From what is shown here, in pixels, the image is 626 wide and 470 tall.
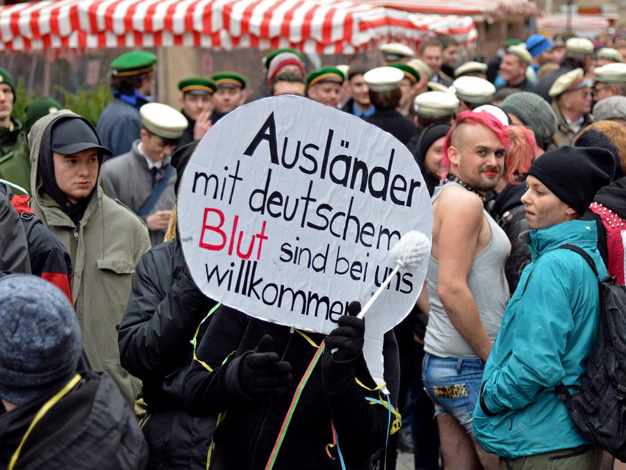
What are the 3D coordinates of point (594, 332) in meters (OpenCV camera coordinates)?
(0.98, 0.34, 3.36)

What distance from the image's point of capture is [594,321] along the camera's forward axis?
11.0 ft

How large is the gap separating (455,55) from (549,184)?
9.41 metres

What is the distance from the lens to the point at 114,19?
10913 mm

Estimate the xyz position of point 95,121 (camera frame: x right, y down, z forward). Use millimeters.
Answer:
(-2311, -1201, 10416)

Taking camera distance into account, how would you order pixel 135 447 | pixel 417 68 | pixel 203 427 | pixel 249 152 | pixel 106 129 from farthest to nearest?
pixel 417 68, pixel 106 129, pixel 203 427, pixel 249 152, pixel 135 447

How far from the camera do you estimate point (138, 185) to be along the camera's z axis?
6.04 m

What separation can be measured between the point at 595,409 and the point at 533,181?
0.86 meters

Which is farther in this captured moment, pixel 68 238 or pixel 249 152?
pixel 68 238

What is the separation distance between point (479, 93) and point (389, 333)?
15.0 feet

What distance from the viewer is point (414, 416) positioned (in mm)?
5466

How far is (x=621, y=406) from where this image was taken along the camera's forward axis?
324cm

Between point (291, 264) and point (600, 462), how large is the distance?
152 cm

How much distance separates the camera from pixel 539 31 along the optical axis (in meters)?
32.1

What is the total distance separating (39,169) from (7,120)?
2.48m

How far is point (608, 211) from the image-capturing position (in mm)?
3906

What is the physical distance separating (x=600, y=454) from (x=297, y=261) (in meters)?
1.46

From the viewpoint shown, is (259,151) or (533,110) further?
(533,110)

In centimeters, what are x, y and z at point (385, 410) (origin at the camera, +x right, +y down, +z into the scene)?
(22, 52, 289)

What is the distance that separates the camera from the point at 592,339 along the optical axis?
335 cm

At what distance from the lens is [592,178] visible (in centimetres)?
347

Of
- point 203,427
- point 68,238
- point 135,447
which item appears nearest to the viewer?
point 135,447

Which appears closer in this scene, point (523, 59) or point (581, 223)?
point (581, 223)
